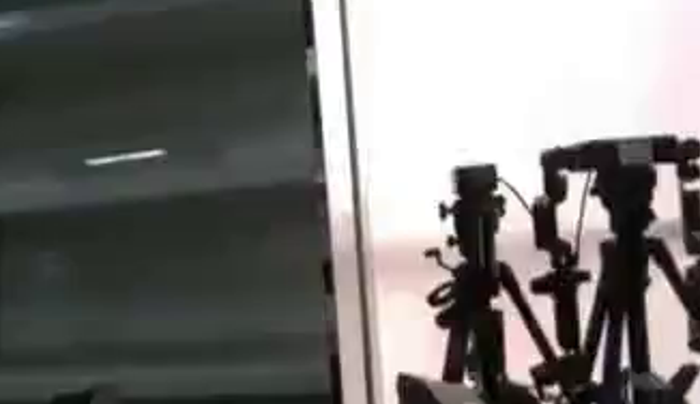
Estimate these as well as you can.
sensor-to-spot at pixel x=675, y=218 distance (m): 1.5
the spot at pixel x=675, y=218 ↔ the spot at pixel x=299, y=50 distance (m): 0.9
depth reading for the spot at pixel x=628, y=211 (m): 1.3
